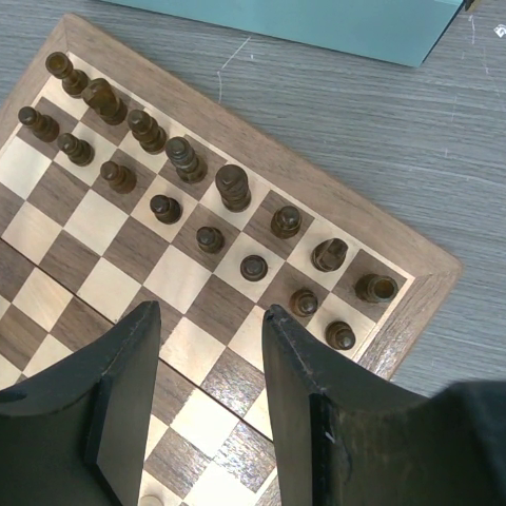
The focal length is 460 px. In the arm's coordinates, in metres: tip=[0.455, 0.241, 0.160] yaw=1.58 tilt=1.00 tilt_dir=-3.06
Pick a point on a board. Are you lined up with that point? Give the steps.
Board: pixel (40, 252)
Where the gripper would land if lowered vertically: (235, 314)
Error right in the image ~ -0.120 m
Error up in the image ~ 0.038 m
Image right, in the arm's axes = (cos(yaw), sin(yaw)) = (cos(1.58), sin(1.58)) = (-0.009, 1.000)
Image up, in the arm's axes = (-sin(yaw), cos(yaw)) = (-1.000, -0.009)
Move = error right * image right + error up * image up = -0.120 * (-0.009, 1.000) + 0.038 * (-1.000, -0.009) = (-0.037, -0.120) m
Goal = tip + move = (0.455, 0.241) + (-0.037, -0.120) = (0.418, 0.121) m
Distance to move = sqrt((-0.037)**2 + (-0.120)**2) = 0.126 m
Lined up (within 0.02 m)? 0.126 >= 0.02, so no
